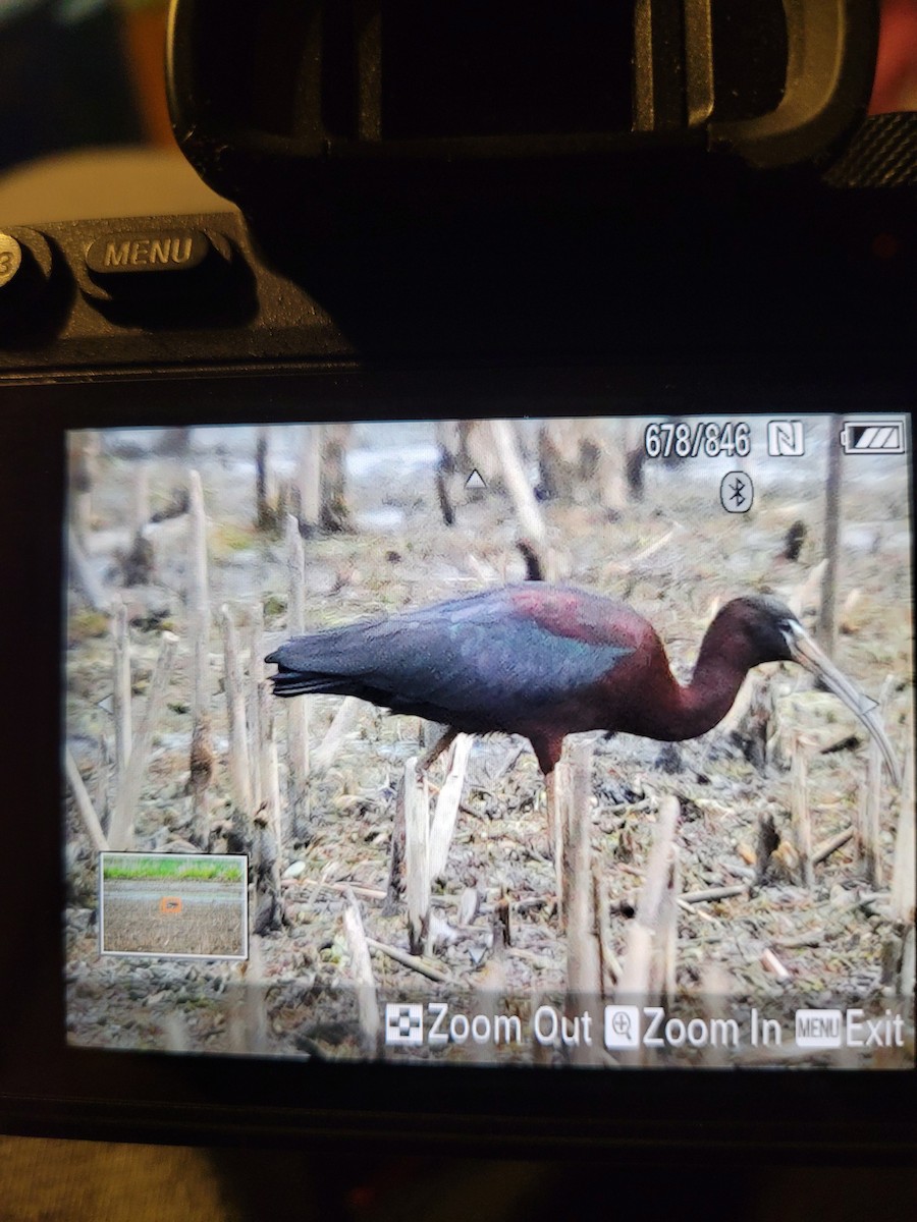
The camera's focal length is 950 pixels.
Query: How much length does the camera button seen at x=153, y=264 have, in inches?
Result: ~0.4 in
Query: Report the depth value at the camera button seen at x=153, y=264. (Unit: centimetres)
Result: ~7.2 cm
